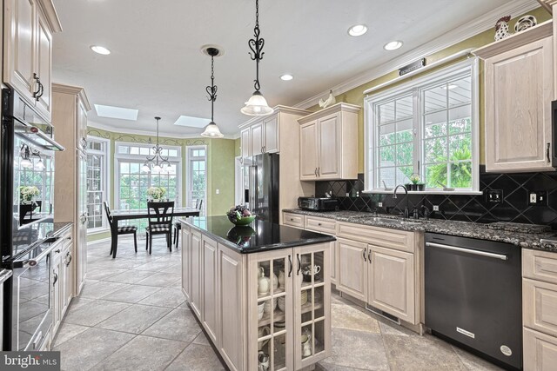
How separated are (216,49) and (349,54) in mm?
1515

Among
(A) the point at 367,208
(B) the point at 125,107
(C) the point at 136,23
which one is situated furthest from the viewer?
(B) the point at 125,107

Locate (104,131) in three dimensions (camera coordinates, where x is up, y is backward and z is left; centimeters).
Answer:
(128, -646, 415)

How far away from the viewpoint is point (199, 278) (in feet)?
7.71

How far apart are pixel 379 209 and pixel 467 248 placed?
4.89 ft

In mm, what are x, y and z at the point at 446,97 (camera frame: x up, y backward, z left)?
(933, -2885, -1779)

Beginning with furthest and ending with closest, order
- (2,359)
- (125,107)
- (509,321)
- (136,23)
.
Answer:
(125,107)
(136,23)
(509,321)
(2,359)

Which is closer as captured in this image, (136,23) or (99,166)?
(136,23)

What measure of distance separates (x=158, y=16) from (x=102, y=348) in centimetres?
283

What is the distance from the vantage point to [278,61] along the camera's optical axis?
329cm

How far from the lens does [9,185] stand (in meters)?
1.32

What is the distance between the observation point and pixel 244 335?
1.55 m

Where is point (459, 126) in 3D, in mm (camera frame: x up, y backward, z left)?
(604, -2773, -1852)

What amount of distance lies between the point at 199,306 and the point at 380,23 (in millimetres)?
3060

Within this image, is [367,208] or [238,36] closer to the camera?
[238,36]

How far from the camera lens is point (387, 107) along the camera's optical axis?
138 inches

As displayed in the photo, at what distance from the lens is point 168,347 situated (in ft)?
7.06

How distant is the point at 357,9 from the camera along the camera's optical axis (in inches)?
92.1

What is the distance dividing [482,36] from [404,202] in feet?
5.75

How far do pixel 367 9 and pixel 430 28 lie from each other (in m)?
0.74

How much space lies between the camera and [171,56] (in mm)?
3170

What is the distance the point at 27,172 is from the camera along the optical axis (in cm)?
154

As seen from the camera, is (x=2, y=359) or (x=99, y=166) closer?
(x=2, y=359)
